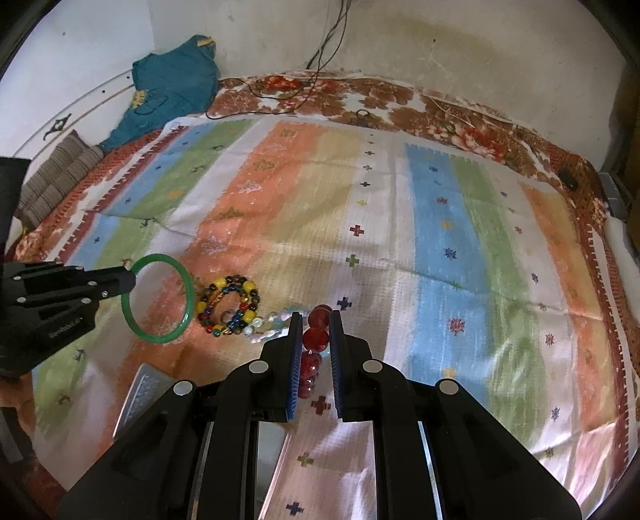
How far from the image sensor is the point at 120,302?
25.6 cm

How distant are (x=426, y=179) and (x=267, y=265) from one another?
1.131 feet

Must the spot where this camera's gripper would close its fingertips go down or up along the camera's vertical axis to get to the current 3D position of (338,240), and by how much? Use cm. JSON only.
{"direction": "up", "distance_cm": 6.4}

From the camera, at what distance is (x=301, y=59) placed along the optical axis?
68.6 cm

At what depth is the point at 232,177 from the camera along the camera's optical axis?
414mm

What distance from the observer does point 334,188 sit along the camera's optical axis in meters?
0.399

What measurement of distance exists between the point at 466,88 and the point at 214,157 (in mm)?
847

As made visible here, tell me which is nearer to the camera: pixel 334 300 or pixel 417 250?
pixel 334 300

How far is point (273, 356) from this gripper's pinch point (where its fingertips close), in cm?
4.6

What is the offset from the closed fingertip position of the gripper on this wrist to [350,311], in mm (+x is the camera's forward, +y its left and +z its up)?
(143, -33, -19)

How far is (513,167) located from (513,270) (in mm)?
436

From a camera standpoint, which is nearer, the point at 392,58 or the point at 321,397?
the point at 321,397

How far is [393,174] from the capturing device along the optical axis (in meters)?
0.431

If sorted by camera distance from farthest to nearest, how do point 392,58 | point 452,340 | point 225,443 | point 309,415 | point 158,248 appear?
point 392,58, point 158,248, point 452,340, point 309,415, point 225,443

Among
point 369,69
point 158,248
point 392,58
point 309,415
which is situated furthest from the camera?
point 369,69

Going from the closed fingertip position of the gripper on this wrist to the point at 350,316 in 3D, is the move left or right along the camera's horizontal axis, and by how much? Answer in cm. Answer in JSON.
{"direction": "right", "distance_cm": 3.4}

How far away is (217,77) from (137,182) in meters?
0.658

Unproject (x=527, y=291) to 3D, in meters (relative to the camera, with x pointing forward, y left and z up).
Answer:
(0.286, -0.331, -0.048)

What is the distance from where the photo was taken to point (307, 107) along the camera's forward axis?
0.619 metres

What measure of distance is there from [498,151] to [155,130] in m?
1.086

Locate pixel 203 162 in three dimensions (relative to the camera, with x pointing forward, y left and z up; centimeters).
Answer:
(44.9, 24.6, 20.9)

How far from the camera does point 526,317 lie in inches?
10.22

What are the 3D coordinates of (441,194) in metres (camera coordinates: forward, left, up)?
(0.408, -0.228, 0.126)

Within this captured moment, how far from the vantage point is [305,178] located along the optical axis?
0.414 m

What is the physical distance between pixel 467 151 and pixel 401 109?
0.784 feet

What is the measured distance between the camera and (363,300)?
0.908 ft

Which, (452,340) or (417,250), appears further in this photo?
(417,250)
